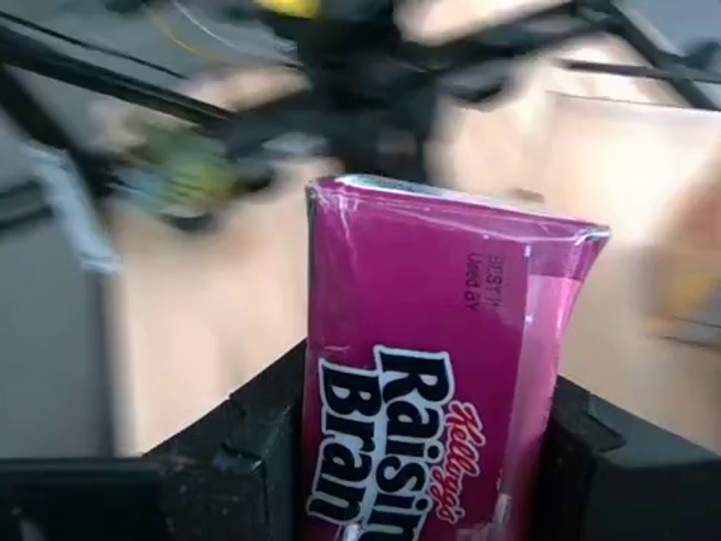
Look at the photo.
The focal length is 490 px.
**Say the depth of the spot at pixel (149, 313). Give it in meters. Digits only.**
0.557

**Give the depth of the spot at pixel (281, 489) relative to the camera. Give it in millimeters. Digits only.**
68

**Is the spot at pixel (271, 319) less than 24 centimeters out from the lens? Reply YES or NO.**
NO

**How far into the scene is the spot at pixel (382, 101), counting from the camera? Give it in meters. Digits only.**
0.257

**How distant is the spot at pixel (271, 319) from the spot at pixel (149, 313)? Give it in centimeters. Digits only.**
14.8

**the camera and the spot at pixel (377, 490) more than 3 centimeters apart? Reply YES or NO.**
YES

